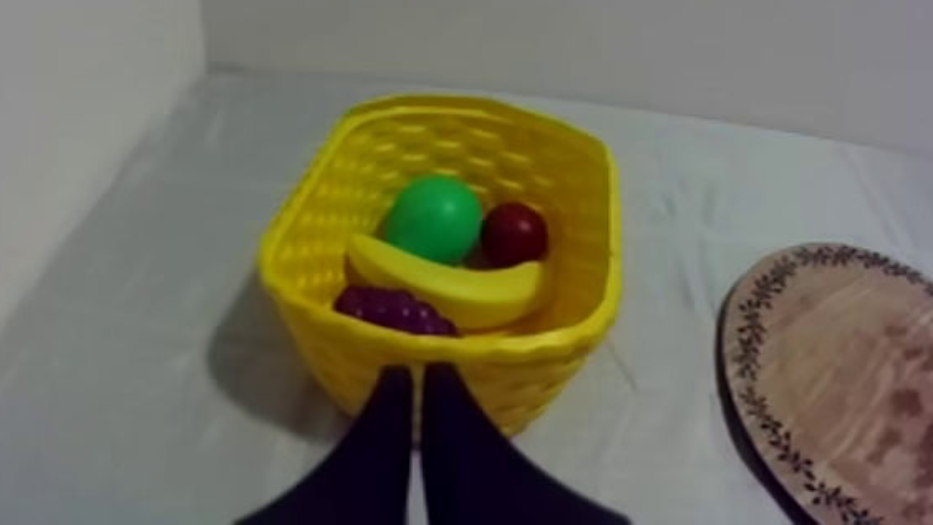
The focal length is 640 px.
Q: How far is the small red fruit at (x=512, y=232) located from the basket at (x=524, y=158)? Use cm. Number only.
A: 5.8
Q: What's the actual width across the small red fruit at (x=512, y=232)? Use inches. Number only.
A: 1.9
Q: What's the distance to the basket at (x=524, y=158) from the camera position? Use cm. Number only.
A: 46.6
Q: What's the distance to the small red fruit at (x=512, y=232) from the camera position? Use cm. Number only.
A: 45.1
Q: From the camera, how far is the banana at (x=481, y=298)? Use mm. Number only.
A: 411
